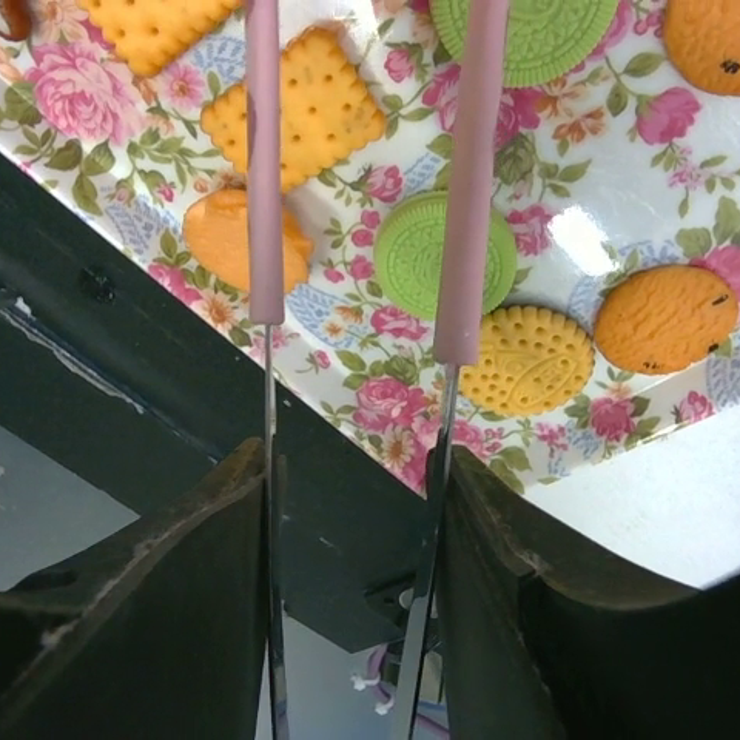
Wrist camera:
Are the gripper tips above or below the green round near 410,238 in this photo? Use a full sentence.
The gripper tips appear below the green round near 410,238 in the photo.
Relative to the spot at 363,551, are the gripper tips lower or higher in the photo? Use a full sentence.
The gripper tips are higher in the photo.
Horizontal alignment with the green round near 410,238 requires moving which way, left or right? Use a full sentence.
For alignment with the green round near 410,238, the direction of travel is right.
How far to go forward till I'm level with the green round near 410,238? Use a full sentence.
Along the tool axis, the green round near 410,238 sits beyond the tool tip by 0.08 metres.
